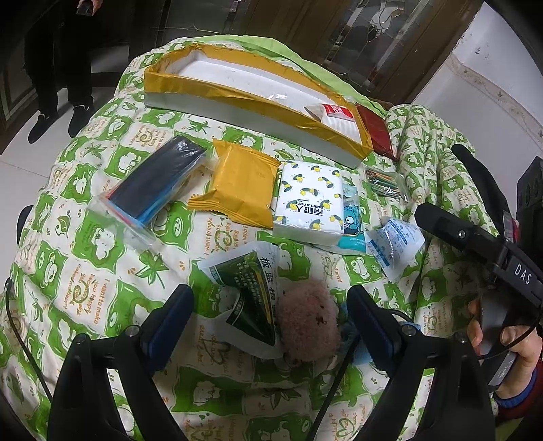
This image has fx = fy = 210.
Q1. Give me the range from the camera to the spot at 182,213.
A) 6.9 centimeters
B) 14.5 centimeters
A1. B)

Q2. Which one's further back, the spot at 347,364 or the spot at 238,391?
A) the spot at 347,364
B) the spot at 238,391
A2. A)

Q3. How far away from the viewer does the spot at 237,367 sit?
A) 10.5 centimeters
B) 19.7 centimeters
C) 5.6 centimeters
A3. A)

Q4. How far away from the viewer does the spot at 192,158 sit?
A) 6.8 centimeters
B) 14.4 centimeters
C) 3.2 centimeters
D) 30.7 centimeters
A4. B)

